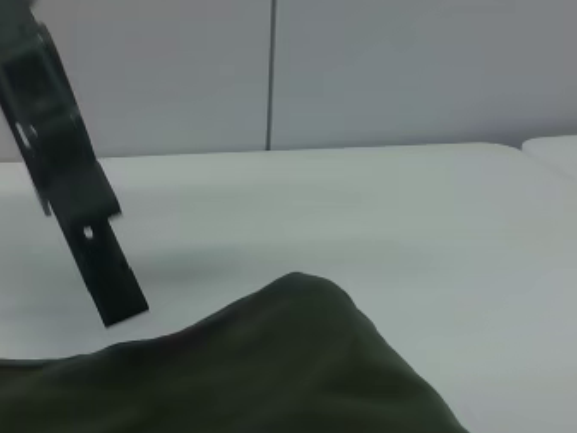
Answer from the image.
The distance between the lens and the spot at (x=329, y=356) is 19.5 inches.
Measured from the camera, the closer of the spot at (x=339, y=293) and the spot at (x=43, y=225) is the spot at (x=339, y=293).
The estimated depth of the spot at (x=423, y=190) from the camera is 30.1 inches.
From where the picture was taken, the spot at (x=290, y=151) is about 33.4 inches away.
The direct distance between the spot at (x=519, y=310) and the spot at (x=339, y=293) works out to 3.9 inches.
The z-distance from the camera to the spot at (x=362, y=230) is 26.9 inches.
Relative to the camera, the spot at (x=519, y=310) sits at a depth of 22.6 inches.
